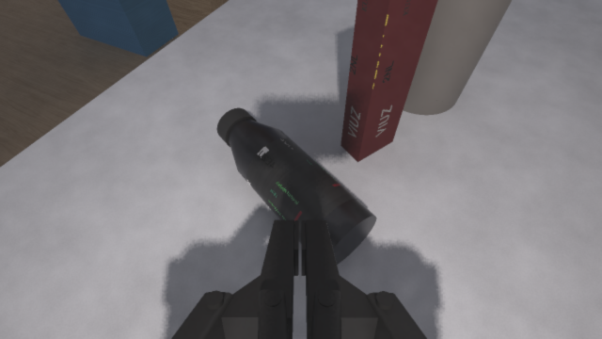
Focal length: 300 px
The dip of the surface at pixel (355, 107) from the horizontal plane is 90 deg.
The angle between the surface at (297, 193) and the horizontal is 25 deg.
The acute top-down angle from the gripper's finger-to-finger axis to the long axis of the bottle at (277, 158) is 51 deg.
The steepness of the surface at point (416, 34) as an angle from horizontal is 90 deg.
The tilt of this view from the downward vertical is 37 deg.
